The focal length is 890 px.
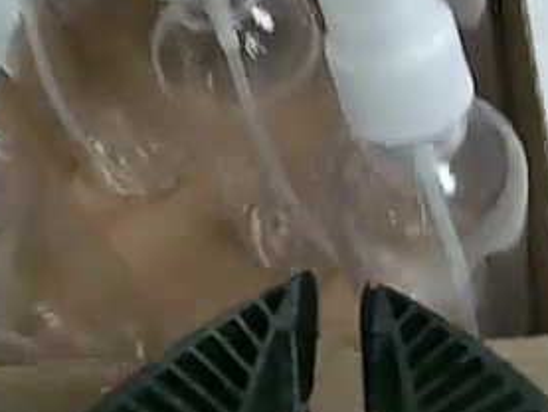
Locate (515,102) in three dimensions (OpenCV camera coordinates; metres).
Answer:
(0.083, -0.036, 0.300)

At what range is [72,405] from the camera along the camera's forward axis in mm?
240

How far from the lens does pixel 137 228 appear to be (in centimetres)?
32.9

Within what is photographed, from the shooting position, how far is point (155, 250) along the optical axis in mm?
322

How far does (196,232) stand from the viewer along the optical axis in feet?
1.058

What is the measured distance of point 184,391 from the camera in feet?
0.362

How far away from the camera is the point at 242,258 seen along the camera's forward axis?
312mm

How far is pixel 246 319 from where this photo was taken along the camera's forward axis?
12.8 cm

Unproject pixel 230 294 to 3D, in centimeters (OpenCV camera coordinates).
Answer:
(-1.5, 3.0, 30.6)

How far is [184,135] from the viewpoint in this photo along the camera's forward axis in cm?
33.4

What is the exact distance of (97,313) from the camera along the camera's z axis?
300mm
